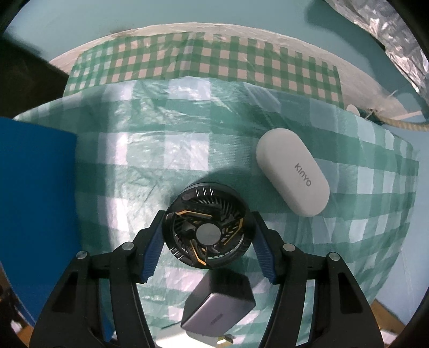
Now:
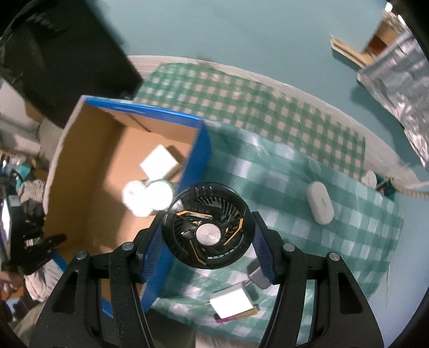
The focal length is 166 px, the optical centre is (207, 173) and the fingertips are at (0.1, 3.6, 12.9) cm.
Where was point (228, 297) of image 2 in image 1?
[174, 339]
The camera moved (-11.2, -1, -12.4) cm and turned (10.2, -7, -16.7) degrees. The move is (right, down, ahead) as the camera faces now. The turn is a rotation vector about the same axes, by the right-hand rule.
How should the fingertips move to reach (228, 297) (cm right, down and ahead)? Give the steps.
Same point in image 1: (174, 339)
Lens distortion: too large to triangulate
Depth by eye ≈ 20.6 cm
Right of the camera ≈ 3.2 cm
Down from the camera ≈ 19.4 cm
Offset = (right, down, depth) - fingertips = (3.2, 19.4, 20.6) - (0.1, 3.6, 12.9) = (3.1, 15.8, 7.7) cm
Would the fingertips close on that exact spot? no
